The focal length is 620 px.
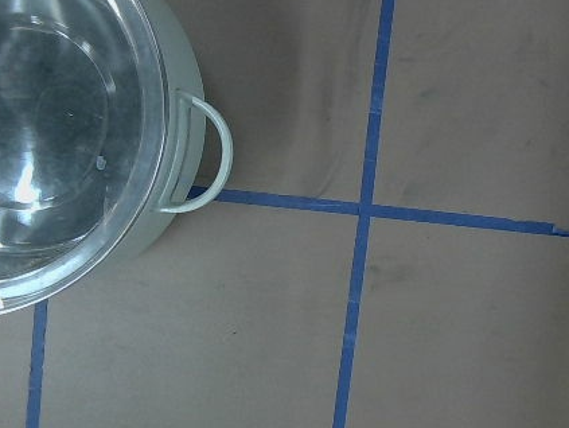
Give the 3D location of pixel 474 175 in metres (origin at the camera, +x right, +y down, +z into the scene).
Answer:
(0.151, -0.031, 0.484)

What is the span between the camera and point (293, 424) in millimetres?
509

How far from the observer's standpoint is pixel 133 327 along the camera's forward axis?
50.6 centimetres

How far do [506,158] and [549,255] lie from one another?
0.087m

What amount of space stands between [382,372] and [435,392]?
0.047 meters

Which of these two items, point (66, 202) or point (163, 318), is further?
point (163, 318)

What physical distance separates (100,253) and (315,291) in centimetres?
19.0

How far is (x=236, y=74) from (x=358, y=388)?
26.8 cm

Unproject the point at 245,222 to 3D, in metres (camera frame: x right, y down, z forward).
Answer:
(-0.030, 0.007, 0.494)

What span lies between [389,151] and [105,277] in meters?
0.244

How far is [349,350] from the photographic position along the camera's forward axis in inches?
19.74

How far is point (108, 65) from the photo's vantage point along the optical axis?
1.346 feet

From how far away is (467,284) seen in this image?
1.616ft

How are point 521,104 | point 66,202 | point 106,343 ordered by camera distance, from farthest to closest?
1. point 106,343
2. point 521,104
3. point 66,202

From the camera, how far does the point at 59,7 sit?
0.420 m

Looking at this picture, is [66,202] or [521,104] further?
[521,104]

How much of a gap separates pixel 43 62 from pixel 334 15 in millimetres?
211

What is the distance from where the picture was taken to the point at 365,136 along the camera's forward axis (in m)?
0.484

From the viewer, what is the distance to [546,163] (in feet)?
1.578

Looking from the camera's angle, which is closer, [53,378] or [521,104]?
[521,104]

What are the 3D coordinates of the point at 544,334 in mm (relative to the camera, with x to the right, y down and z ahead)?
(213, 99, 494)

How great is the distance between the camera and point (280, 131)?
48.6cm

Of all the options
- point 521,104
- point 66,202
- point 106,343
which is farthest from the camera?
point 106,343
